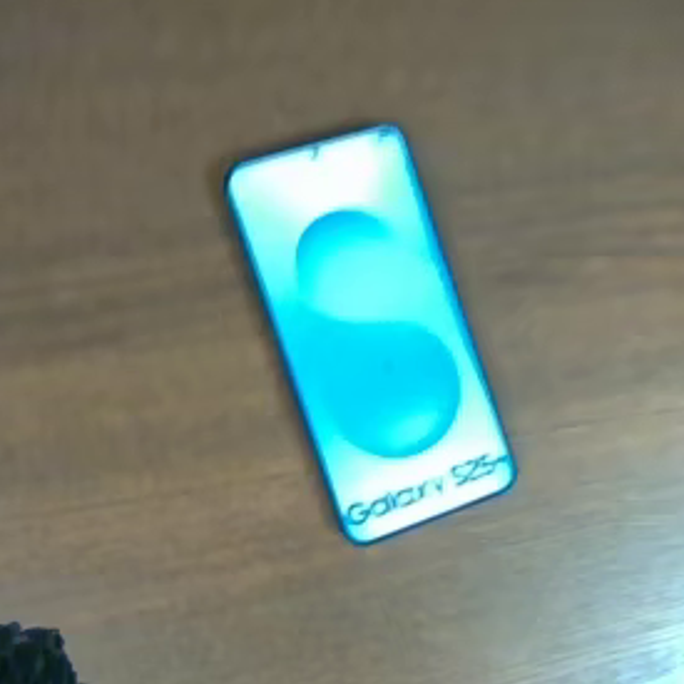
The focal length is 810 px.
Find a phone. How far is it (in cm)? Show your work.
Position in the image: (327, 197)
Opposite edges: (309, 145), (432, 515)
Size in the image = √((432 - 309)² + (515 - 145)²) = 390 px
True size ≈ 15.6 cm
Depth = focal length × true size / size in the image = 810 × 15.6 / 390 = 32.4 cm
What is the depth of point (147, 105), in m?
0.315
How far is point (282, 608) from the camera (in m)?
0.317
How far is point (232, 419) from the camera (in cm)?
31.6
